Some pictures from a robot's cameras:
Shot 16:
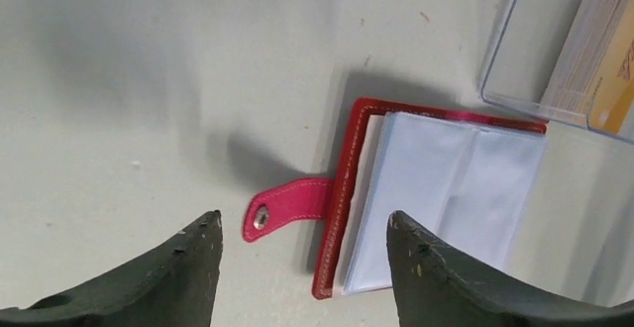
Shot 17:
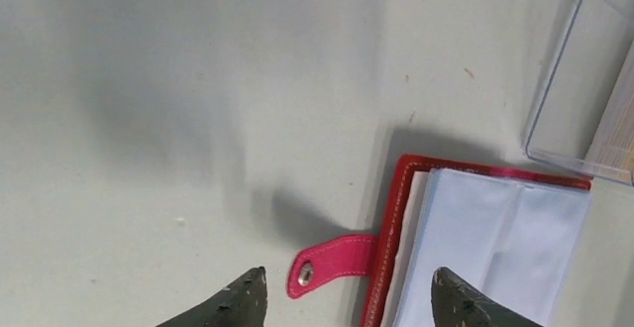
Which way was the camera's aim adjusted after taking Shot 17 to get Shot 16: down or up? Down
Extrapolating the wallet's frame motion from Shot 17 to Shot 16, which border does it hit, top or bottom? Top
